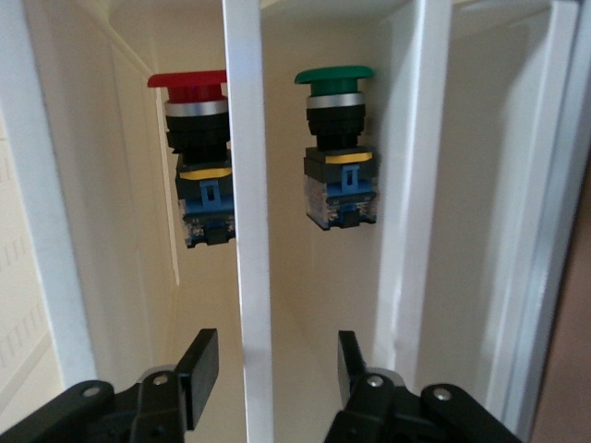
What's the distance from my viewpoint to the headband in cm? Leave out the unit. not visible
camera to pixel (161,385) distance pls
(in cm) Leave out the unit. 11.3
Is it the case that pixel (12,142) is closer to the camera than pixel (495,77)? yep
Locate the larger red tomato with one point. not in this picture
